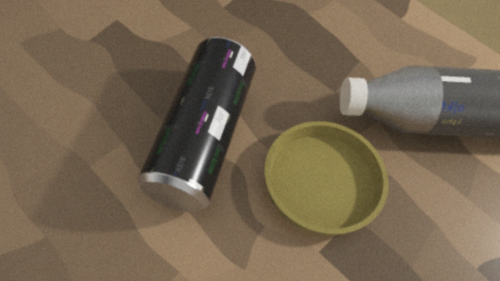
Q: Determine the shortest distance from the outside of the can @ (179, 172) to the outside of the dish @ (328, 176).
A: Approximately 0.030 m
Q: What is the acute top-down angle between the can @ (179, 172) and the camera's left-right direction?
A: Approximately 74 deg
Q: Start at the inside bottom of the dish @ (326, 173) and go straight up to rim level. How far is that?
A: Approximately 0.013 m
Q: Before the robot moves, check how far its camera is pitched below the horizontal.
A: Approximately 60 deg
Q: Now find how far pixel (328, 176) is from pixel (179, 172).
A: Approximately 0.126 m
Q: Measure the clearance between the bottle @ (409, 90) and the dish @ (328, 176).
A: Approximately 0.009 m
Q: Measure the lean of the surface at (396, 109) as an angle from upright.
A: Approximately 28 deg
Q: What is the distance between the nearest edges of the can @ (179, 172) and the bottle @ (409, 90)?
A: Approximately 0.073 m
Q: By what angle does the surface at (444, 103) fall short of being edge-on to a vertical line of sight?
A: Approximately 50 deg
